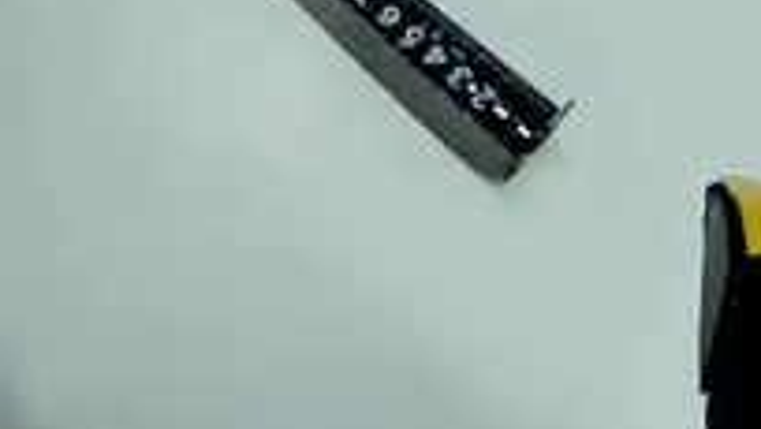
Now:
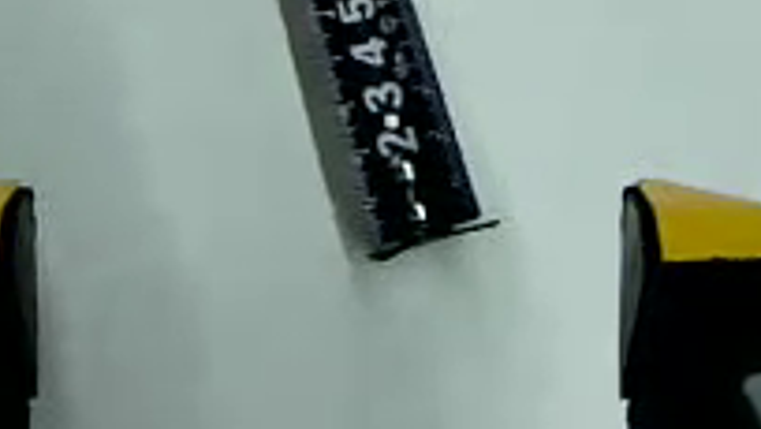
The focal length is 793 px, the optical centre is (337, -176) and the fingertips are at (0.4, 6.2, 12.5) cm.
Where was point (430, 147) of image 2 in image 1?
[505, 89]
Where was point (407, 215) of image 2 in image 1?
[518, 136]
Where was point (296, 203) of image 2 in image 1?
[438, 172]
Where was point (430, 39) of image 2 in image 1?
[468, 27]
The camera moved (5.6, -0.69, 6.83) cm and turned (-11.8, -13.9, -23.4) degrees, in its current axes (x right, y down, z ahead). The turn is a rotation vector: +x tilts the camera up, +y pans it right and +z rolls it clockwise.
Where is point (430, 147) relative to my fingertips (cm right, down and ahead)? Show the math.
In image 1: (505, 89)
Lens distortion: noticeable, but triangulation still works here
Without the rotation = (505, 89) rotated by (11.8, 13.9, 23.4) degrees = (608, 15)
Parallax in x = 608 − 430 = 178 px
Pixels from centre = 608 − 337 = 271 px
Depth = (focal length × move right − pixels from centre × move ahead) / parallax = (793 × 5.6 − 271 × 6.83) / 178 = (4440.8 − 1850.93) / 178 = 2589.87 / 178 = 14.5 cm
Right of the camera ≈ 1.8 cm
Down from the camera ≈ 6.3 cm
From the fingertips = (right, down, depth) − fingertips = (1.8, 6.3, 14.5) − (0.4, 6.2, 12.5) = (1.4, 0.1, 2.0) cm
Between the fingers? no
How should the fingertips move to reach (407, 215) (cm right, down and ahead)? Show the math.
In image 1: (518, 136)
Lens distortion: noticeable, but triangulation still works here
Without the rotation = (518, 136) rotated by (11.8, 13.9, 23.4) degrees = (599, 61)
Parallax in x = 599 − 407 = 192 px
Pixels from centre = 599 − 337 = 262 px
Depth = (focal length × move right − pixels from centre × move ahead) / parallax = (793 × 5.6 − 262 × 6.83) / 192 = (4440.8 − 1789.46) / 192 = 2651.34 / 192 = 13.8 cm
Right of the camera ≈ 1.3 cm
Down from the camera ≈ 7.5 cm
From the fingertips = (right, down, depth) − fingertips = (1.3, 7.5, 13.8) − (0.4, 6.2, 12.5) = (0.9, 1.3, 1.3) cm
Between the fingers? maybe
